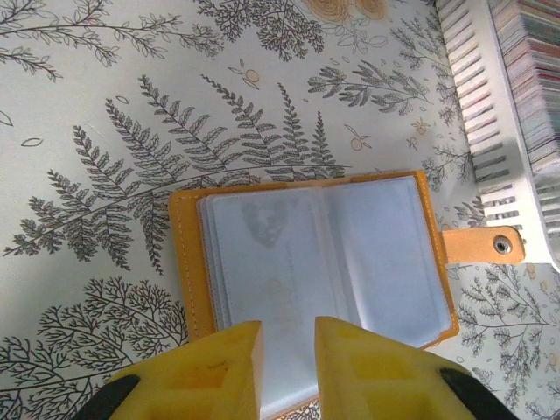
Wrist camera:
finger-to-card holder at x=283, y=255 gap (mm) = 64
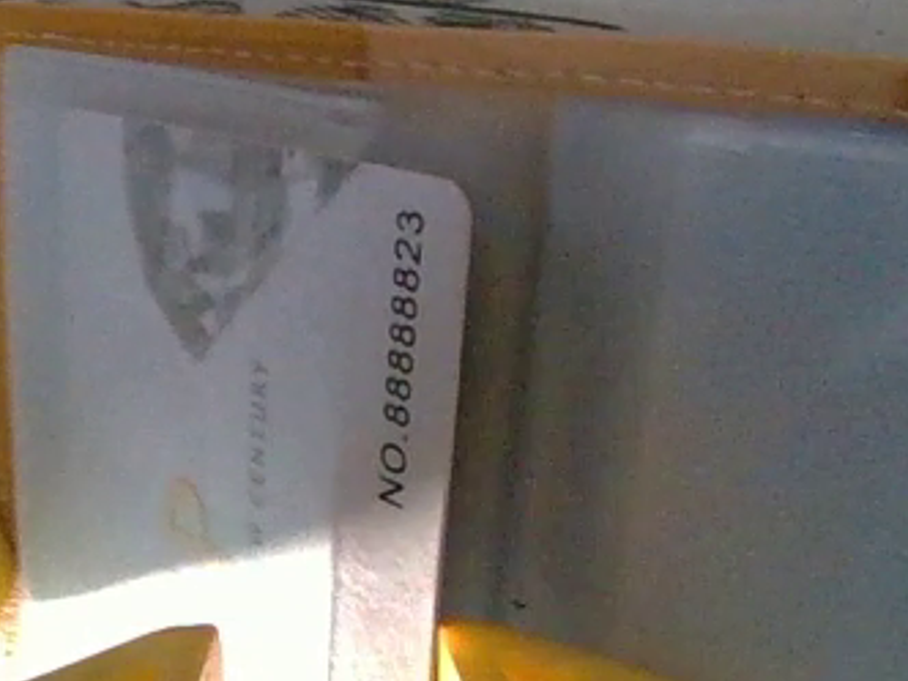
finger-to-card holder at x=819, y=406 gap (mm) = 47
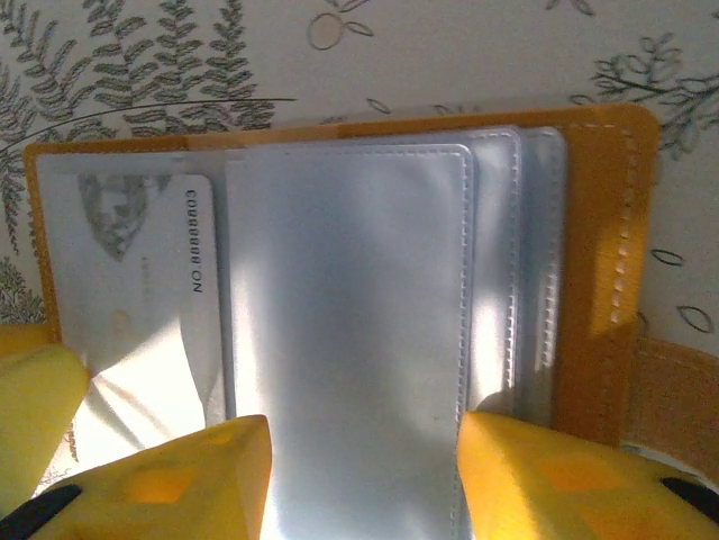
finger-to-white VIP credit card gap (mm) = 80
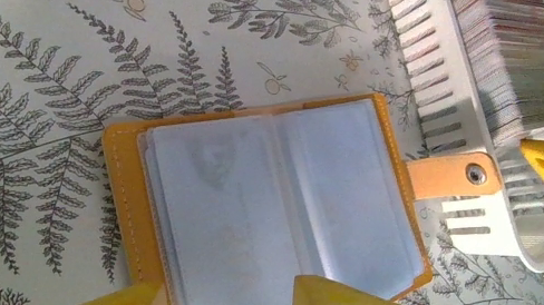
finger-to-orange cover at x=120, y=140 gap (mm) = 77
